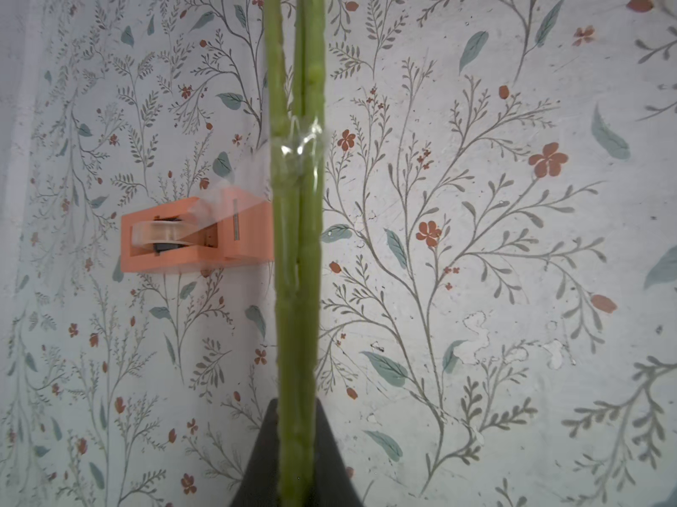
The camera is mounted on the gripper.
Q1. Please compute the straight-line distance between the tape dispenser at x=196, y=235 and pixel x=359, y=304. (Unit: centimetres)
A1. About 12.0 centimetres apart.

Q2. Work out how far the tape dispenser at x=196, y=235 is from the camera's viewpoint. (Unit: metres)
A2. The depth is 0.178 metres.

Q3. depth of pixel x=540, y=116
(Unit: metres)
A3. 0.184 metres from the camera.

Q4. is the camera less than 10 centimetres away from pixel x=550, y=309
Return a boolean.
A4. False

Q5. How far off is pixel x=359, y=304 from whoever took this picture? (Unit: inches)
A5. That's 8.0 inches.

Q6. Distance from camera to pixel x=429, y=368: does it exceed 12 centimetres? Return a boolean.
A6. True

